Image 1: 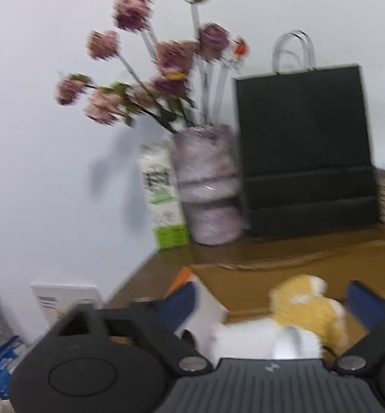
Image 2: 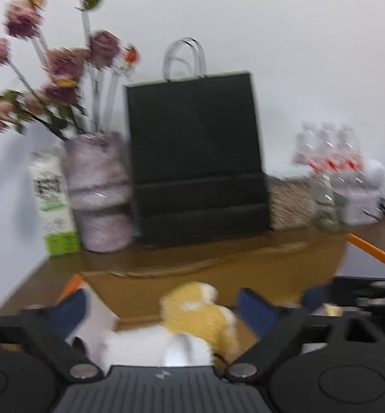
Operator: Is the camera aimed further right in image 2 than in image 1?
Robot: yes
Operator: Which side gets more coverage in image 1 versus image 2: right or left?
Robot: left
